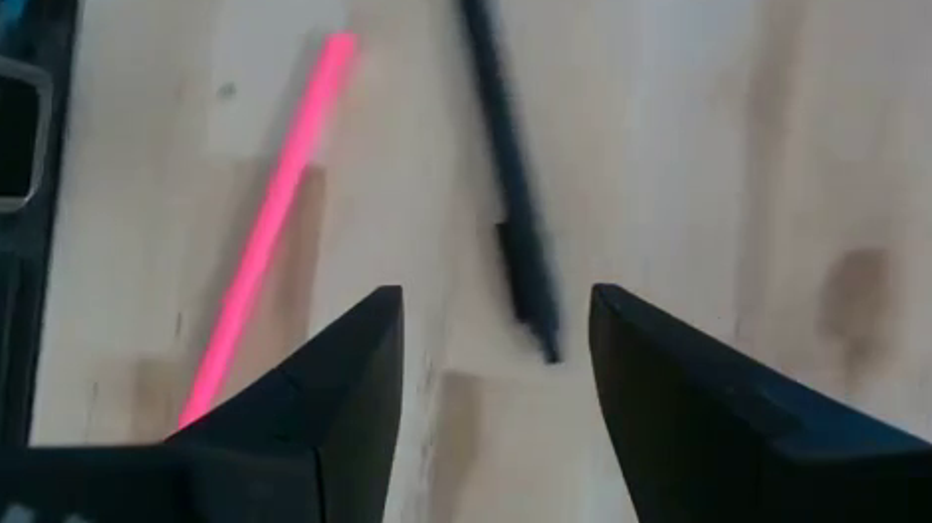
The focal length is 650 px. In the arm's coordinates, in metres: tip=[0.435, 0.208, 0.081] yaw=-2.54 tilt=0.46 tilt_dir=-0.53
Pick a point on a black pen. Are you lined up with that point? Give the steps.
Black pen: at (514, 209)
Spot straight below the gripper: (538, 282)
Offset right in the picture ≈ -0.006 m
Offset up in the picture ≈ 0.021 m
Picture right, in the arm's axes = (cos(yaw), sin(yaw)) = (cos(-2.54), sin(-2.54)) = (-0.824, -0.566)
Picture up, in the arm's axes = (-sin(yaw), cos(yaw)) = (0.566, -0.824)
Move = offset right × picture right + offset up × picture up = -0.006 × (-0.824, -0.566) + 0.021 × (0.566, -0.824) = (0.017, -0.014) m
New position = tip + move = (0.435, 0.208) + (0.017, -0.014) = (0.452, 0.194) m
Distance to move = √(0.017² + (-0.014)²) = 0.022 m
Lined up (within 0.02 m)? 0.022 ≥ 0.02, so no
